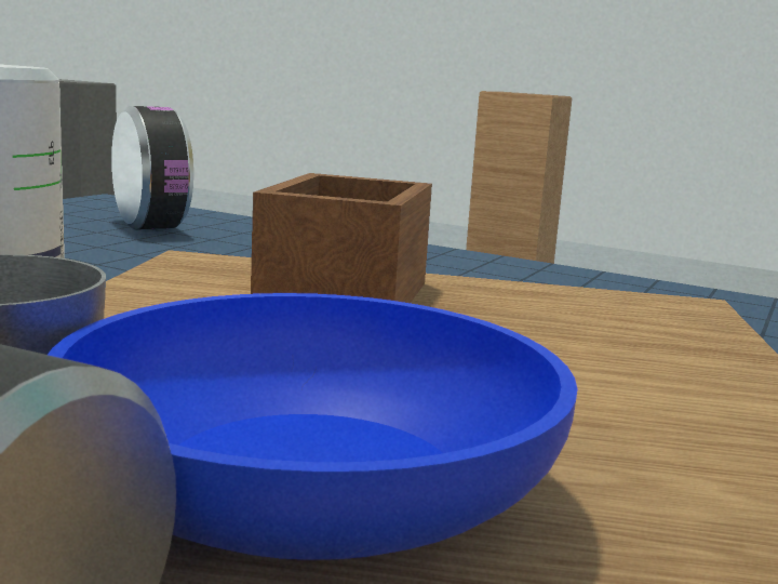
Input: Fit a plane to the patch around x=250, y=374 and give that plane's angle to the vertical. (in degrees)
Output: 48°
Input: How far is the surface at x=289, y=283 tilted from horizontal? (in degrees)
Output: 90°
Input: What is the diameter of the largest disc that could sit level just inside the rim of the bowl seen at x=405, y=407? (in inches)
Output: 5.3 in
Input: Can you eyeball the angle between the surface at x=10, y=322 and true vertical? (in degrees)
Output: 3°
